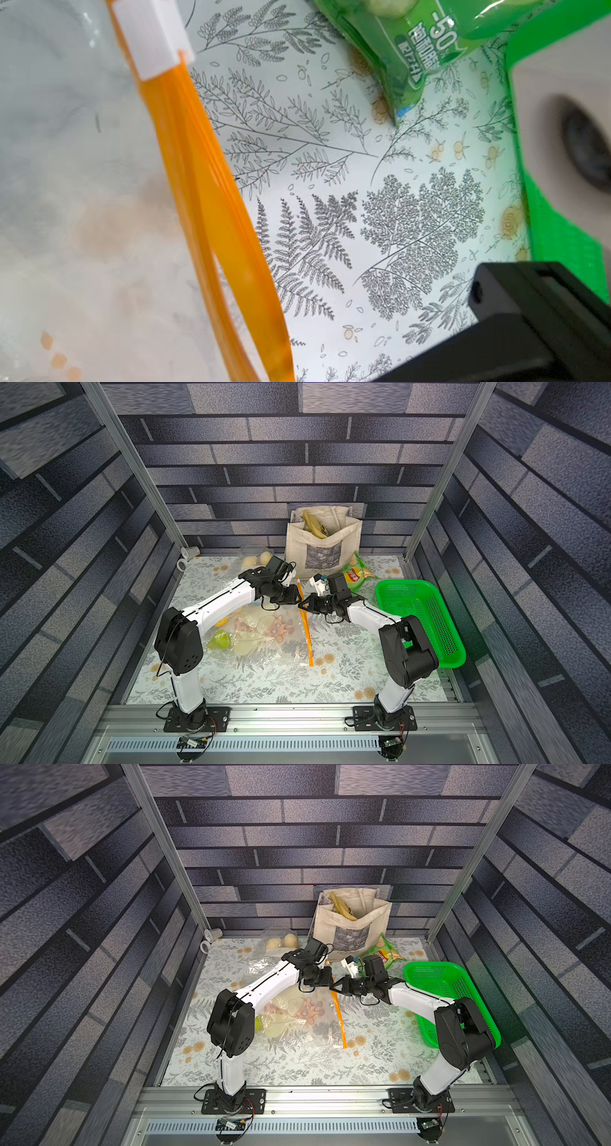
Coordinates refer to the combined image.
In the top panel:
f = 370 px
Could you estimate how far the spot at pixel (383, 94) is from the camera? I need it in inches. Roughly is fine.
~12 inches.
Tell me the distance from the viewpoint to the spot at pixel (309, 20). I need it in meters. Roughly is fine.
~0.27 meters.
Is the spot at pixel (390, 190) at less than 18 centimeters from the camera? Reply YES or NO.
NO.
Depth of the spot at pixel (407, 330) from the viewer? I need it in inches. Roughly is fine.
~12 inches.
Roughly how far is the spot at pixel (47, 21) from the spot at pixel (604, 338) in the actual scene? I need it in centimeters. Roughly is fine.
~25 centimeters.
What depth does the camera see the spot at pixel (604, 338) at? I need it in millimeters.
~109 millimeters.
